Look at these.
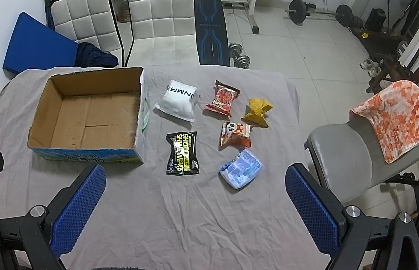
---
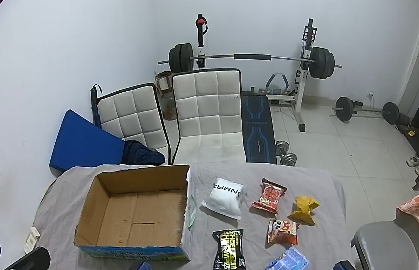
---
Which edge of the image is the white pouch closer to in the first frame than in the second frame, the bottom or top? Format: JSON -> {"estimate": "top"}
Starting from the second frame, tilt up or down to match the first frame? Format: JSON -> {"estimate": "down"}
